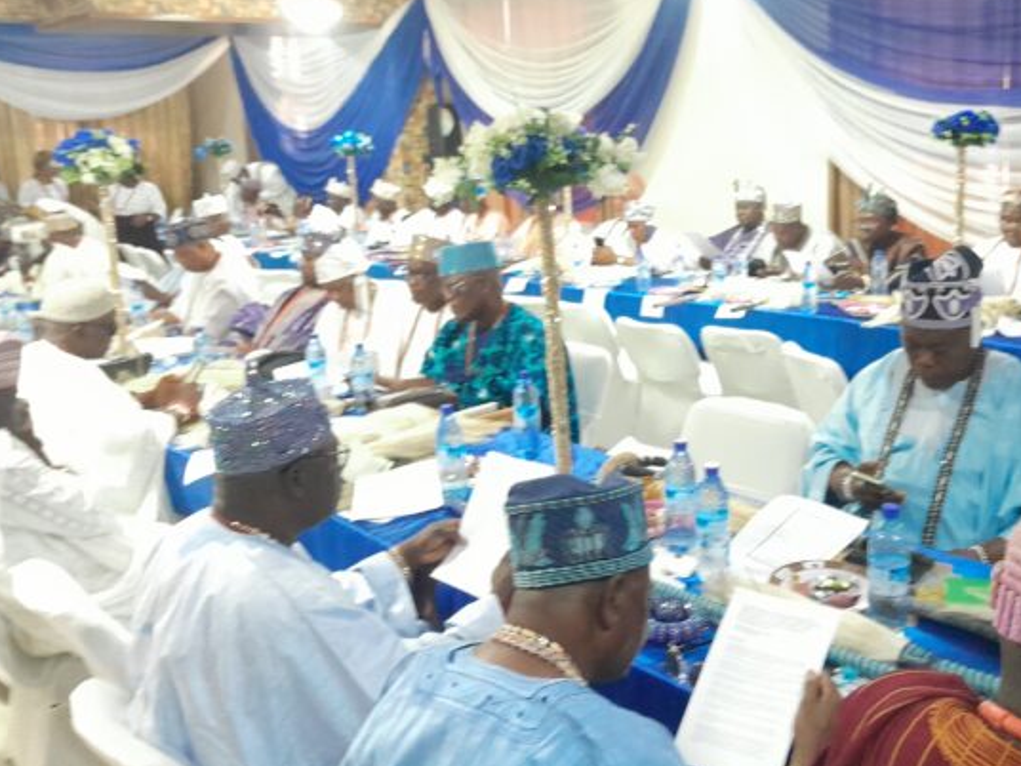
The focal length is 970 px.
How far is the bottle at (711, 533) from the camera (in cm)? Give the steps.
Edge pixels: (711, 464), (715, 585)
Physical size: about 23.7 cm
Apparent size = sqrt((715 - 711)^2 + (585 - 464)^2) = 121 px
Depth = focal length * physical size / apparent size = 970 * 23.7 / 121 = 190.0 cm
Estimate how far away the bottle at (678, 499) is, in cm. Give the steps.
Edge pixels: (682, 441), (678, 556)
Physical size: about 23.9 cm
Apparent size = sqrt((682 - 678)^2 + (556 - 441)^2) = 115 px
Depth = focal length * physical size / apparent size = 970 * 23.9 / 115 = 201.6 cm
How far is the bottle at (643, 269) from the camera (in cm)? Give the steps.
Edge pixels: (643, 245), (643, 293)
Physical size: about 26.6 cm
Apparent size = 293 - 245 = 48 px
Depth = focal length * physical size / apparent size = 970 * 26.6 / 48 = 537.5 cm
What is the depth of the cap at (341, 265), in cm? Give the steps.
Edge pixels: (313, 268), (365, 253)
Physical size: about 22.0 cm
Apparent size = sqrt((365 - 313)^2 + (268 - 253)^2) = 54 px
Depth = focal length * physical size / apparent size = 970 * 22.0 / 54 = 395.2 cm
